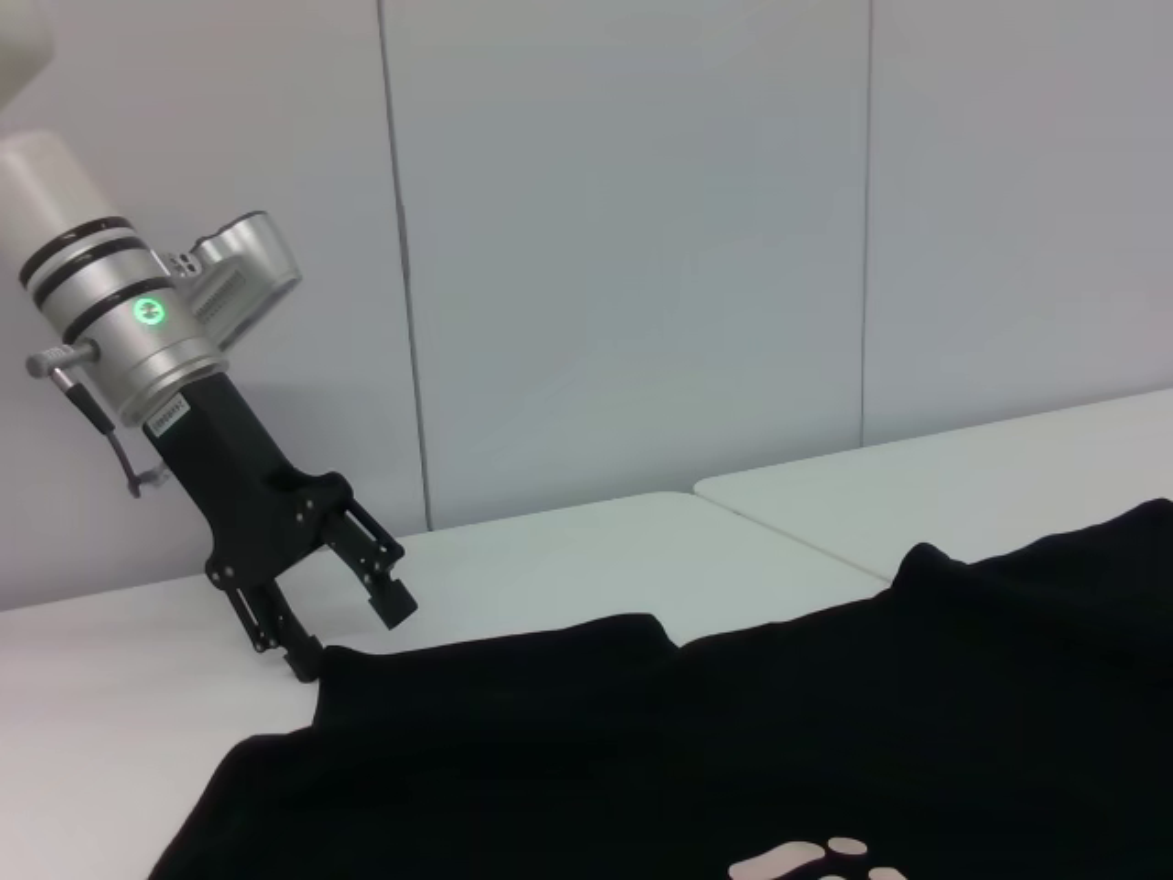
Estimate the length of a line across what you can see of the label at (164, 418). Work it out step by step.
True span ≈ 2.3 cm
Edge pixels: (151, 431), (184, 400)
Apparent span = √((184 - 151)² + (431 - 400)²) = 45 px
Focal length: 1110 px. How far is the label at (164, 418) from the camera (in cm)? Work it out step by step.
Depth = focal length · true span / apparent span = 1110 · 2.3 / 45 = 56.7 cm
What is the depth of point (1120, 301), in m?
1.056
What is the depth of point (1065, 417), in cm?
101.8
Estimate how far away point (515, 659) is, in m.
0.559
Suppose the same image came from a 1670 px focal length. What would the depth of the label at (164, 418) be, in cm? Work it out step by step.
Depth = focal length · true span / apparent span = 1670 · 2.3 / 45 = 85.4 cm
